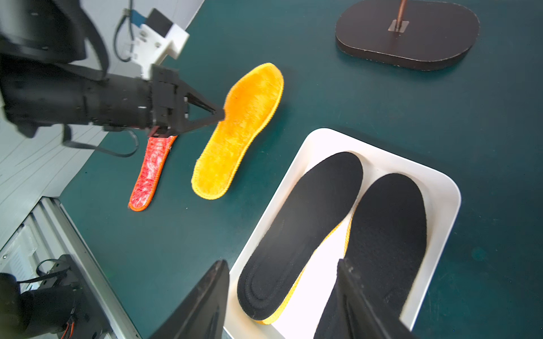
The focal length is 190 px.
- The gripper must shift which way to line up with the white storage box seen at (325, 143), left or right?
= right
- The gripper must shift which way to line up with the red white-speckled fabric insole seen at (159, 145), left or right?
= left
- In gripper-forward terms, how far away is the white storage box seen at (325, 143) from the tips? Use cm.
= 22.1
- Along the gripper's pointing direction, how far is the fingertip plane from the red white-speckled fabric insole seen at (159, 145)? Use cm.
= 33.3
